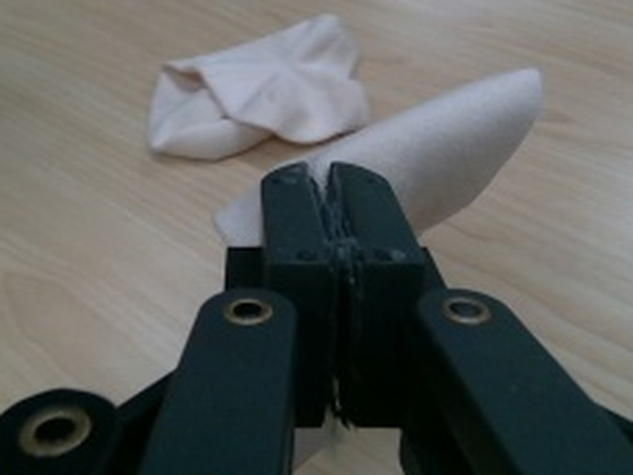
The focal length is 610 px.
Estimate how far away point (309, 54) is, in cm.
31.6
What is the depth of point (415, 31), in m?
0.358
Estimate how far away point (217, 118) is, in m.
0.287
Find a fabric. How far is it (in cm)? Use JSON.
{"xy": [262, 90], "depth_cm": 29.0}
